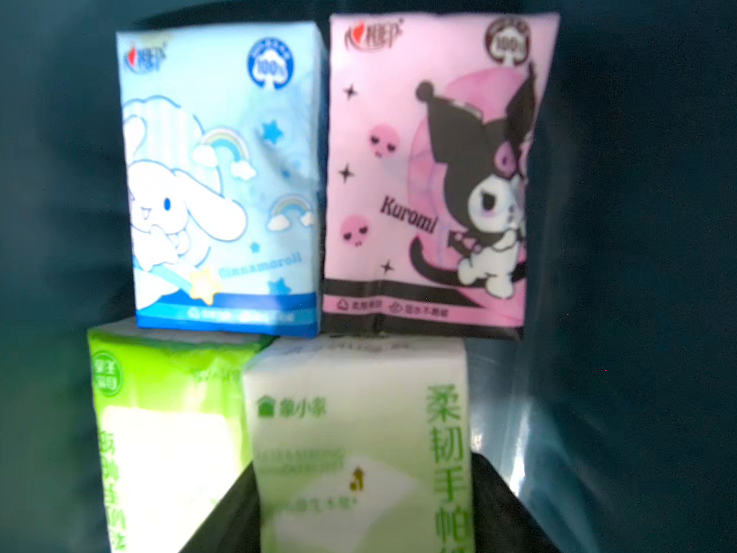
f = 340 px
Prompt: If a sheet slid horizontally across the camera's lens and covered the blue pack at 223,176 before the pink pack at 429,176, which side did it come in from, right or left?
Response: left

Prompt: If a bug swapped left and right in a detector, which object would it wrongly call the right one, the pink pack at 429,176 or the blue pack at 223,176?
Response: the blue pack

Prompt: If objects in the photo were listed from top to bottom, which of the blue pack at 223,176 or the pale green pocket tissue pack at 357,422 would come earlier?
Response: the blue pack

